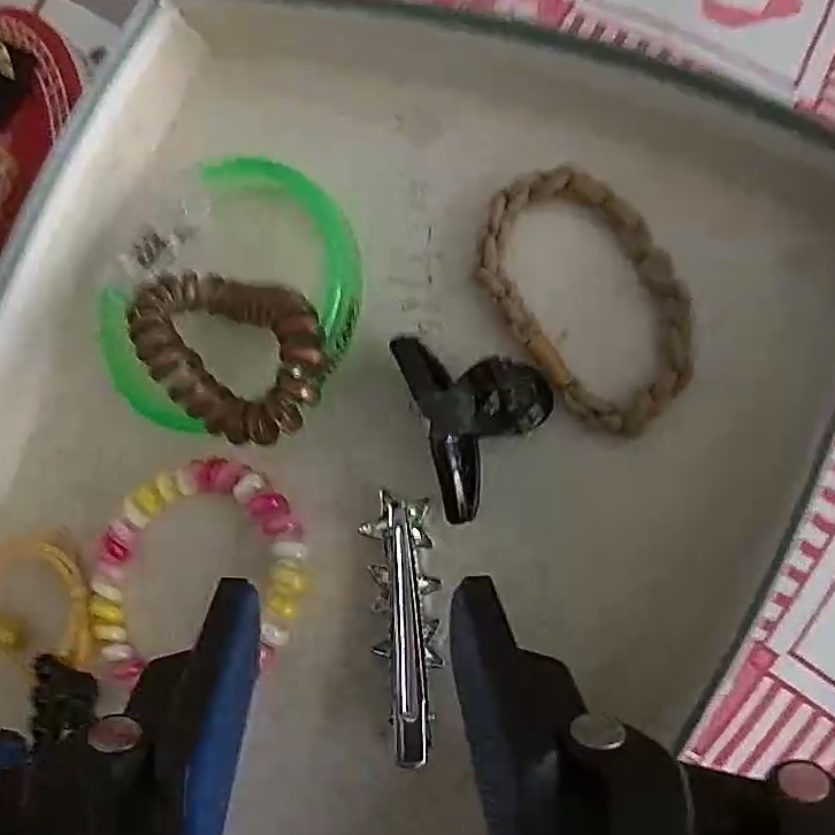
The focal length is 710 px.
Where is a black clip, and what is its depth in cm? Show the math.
Location: (499, 398)
Opposite edges: (429, 430), (551, 389)
Span in pixels = √((551 − 429)² + (430 − 389)²) = 129 px
True span ≈ 2.9 cm
Depth = focal length × true span ÷ span in pixels = 710 × 2.9 ÷ 129 = 16.0 cm
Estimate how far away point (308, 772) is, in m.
0.166
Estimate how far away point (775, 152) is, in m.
0.122
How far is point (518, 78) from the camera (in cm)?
15.2
